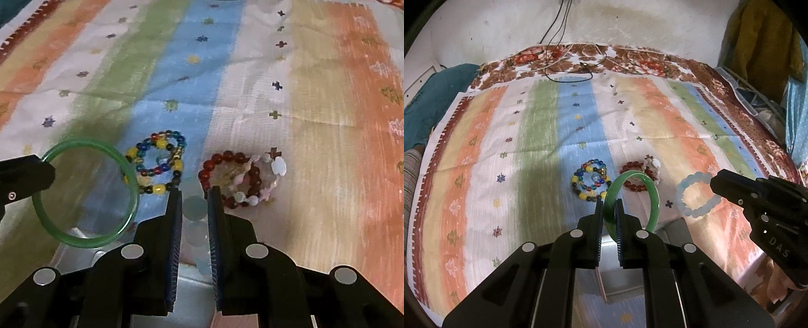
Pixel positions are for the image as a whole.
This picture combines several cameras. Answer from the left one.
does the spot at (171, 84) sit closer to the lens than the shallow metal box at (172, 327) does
no
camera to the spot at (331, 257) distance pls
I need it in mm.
256 mm
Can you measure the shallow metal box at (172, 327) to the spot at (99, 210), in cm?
15.3 cm
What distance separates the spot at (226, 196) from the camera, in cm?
30.7 cm
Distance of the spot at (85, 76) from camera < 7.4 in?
no
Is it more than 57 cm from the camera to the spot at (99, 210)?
no
